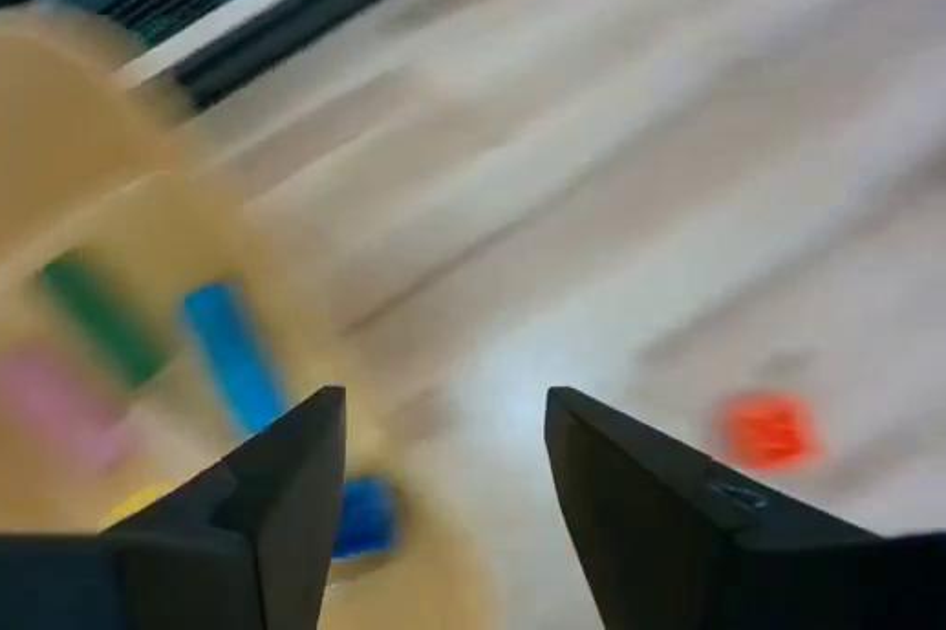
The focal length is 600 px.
For the longest reach from an image edge to the blue bar at pixel 229,354, should the arm enter from the right or left edge?

Right.

If a tool sits on the right side of the blue bar at pixel 229,354 in the camera's view and pushes it sideways, will the blue bar at pixel 229,354 move away from the gripper?

Yes.

